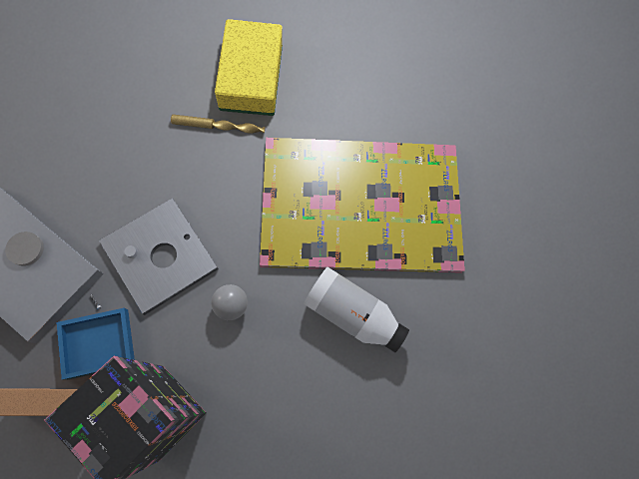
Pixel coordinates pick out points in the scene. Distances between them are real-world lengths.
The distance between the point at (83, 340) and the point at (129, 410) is 20.5 centimeters.
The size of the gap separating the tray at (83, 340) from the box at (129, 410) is 2.3 centimeters.
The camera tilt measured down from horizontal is 73 deg.
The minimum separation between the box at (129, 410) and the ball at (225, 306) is 7.8 centimeters.
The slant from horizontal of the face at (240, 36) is 0 deg.
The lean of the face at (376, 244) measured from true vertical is 90 deg.
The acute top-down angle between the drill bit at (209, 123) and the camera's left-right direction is 6 deg.
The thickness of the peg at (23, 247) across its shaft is 3.8 centimeters.
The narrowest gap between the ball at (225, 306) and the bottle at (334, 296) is 6.3 centimeters.
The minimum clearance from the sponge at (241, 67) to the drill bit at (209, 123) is 1.7 centimeters.
